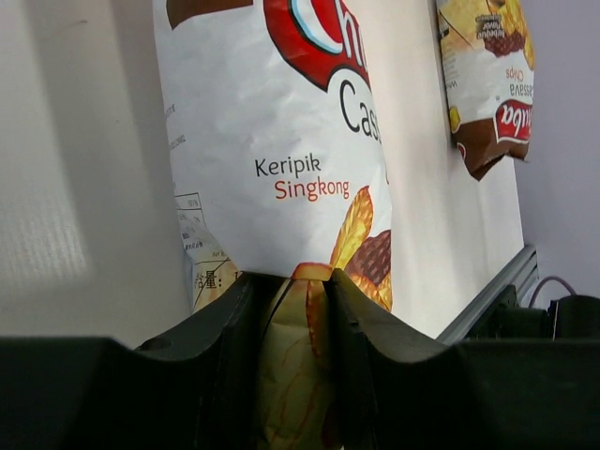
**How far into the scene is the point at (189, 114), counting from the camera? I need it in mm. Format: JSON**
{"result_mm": 125}

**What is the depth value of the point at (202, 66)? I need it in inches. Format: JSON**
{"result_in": 4.8}

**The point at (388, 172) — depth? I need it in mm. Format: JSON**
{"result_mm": 359}

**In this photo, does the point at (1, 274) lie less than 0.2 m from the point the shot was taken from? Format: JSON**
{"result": true}

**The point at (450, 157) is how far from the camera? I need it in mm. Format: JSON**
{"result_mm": 471}

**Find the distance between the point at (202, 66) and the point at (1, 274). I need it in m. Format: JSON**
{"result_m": 0.114}

